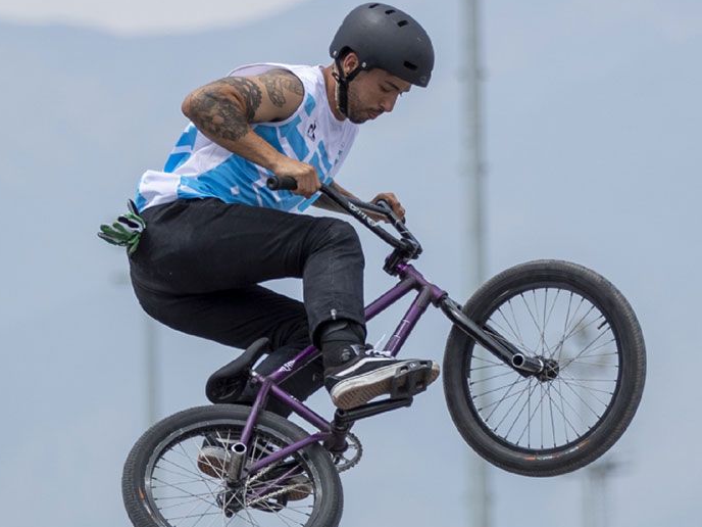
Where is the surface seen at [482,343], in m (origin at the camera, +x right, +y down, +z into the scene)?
(0.59, 0.36, 10.27)

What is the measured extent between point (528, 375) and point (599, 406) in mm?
451

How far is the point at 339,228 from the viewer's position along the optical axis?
32.8ft

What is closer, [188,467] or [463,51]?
[188,467]

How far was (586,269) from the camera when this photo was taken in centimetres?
1031

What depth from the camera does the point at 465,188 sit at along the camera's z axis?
22.6 m

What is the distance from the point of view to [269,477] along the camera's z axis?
10.1 metres

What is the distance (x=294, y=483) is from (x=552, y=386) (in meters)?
1.24

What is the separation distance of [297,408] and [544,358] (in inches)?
44.4

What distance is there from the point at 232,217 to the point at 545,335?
151cm

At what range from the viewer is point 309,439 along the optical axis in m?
10.0

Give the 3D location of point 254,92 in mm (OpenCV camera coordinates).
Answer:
(-410, -727, 9736)

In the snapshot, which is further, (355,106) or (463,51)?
(463,51)

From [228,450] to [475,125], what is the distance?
12772mm

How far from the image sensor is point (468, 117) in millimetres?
22273

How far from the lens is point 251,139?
9.66 metres

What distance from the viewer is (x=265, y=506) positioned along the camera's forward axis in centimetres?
1012

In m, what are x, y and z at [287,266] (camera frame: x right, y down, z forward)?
(-0.28, 0.01, 10.04)

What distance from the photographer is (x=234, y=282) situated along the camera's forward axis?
33.5 ft

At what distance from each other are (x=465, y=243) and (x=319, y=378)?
1257 centimetres
